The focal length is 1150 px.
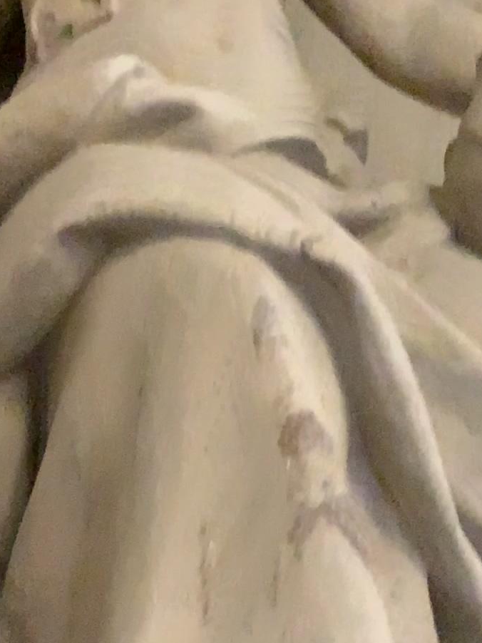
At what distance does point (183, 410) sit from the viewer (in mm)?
1088

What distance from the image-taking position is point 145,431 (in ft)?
3.61

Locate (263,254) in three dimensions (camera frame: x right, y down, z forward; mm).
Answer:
(23, -68, 1176)

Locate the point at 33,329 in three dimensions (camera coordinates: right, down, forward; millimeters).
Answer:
(-236, 9, 1290)

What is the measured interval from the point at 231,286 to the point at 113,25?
1108mm

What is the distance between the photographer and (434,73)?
219 centimetres

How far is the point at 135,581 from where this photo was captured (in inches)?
40.6

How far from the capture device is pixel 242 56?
6.82 ft

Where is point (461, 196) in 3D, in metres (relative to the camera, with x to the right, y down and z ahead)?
(0.33, -0.19, 1.78)

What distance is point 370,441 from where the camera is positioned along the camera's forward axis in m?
1.23

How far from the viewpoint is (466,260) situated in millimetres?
1740

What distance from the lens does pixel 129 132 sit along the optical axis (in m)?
1.56

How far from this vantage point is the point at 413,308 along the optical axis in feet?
4.97
